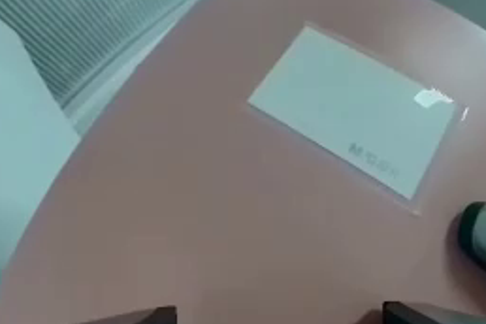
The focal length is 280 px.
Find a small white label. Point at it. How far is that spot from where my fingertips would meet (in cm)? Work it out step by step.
Where the fingertips would meet: at (304, 298), depth ≈ 11.0 cm
Small white label: at (340, 98), depth ≈ 12.6 cm
Ahead = object depth − fingertip depth = 12.6 − 11.0 = 1.6 cm
Right of the fingertips ≈ 1.7 cm
Down from the fingertips ≈ -8.5 cm
Straight-line distance = √(ahead² + right² + down²) = √(1.6² + 1.7² + (-8.5)²) = 8.8 cm
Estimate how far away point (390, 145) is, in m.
0.118
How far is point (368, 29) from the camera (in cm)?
13.7
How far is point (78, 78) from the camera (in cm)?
102.9
